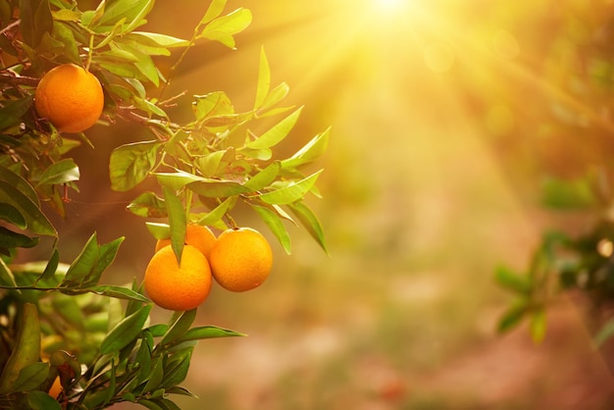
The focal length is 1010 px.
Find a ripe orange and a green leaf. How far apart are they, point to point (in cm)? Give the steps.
Ripe orange: at (70, 98), depth ≈ 107.7 cm
Green leaf: at (176, 222), depth ≈ 109.9 cm
Difference across the image ≈ 17.3 cm
Depth difference = 109.9 − 107.7 = 2.2 cm
Distance = √(difference across the image² + depth difference²) = √(17.3² + 2.2²) = 17.4 cm
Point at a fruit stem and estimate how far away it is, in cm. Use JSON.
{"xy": [89, 52], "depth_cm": 110.2}
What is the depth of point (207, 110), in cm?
117.6
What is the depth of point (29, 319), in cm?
120.5
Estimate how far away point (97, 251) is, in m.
1.162
